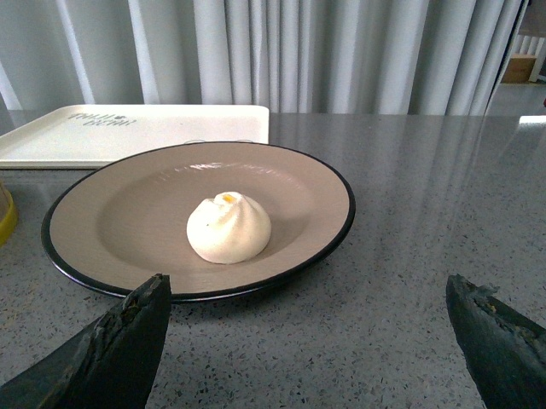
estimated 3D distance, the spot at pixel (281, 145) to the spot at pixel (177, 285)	35.5 cm.
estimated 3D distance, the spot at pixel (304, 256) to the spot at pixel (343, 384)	7.1 cm.
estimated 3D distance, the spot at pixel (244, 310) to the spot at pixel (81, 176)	29.3 cm.
